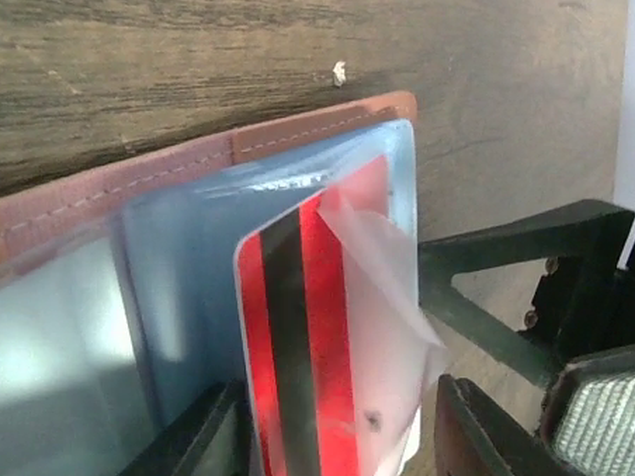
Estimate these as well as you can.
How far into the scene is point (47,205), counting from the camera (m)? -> ~0.071 meters
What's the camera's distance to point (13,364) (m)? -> ~0.066 meters
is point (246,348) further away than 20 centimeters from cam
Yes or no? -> No
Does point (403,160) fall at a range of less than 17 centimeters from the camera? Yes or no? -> Yes
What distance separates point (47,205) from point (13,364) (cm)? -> ~1.9 centimeters
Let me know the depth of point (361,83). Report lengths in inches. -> ~5.1 inches
